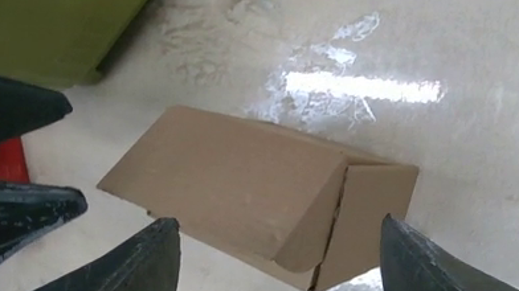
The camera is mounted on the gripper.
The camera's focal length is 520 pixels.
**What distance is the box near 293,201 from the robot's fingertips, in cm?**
6.2 centimeters

